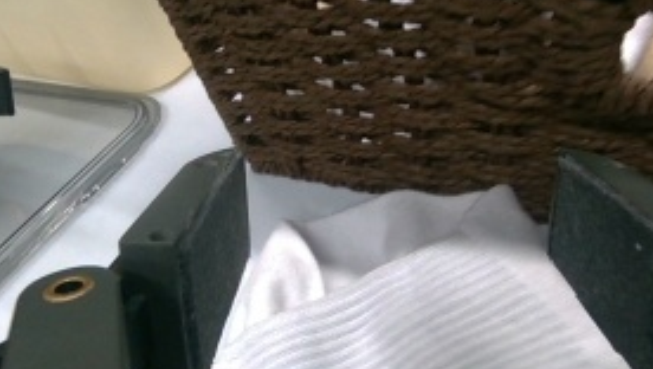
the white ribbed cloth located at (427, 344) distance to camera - 0.133m
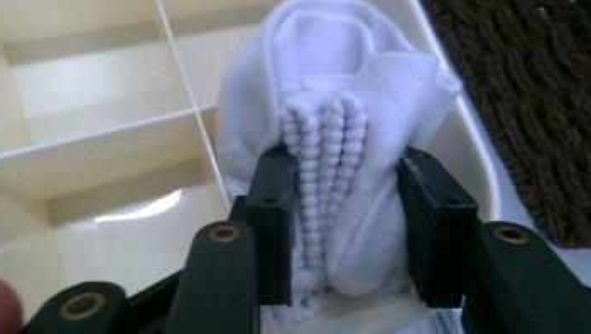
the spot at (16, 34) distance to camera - 0.140m
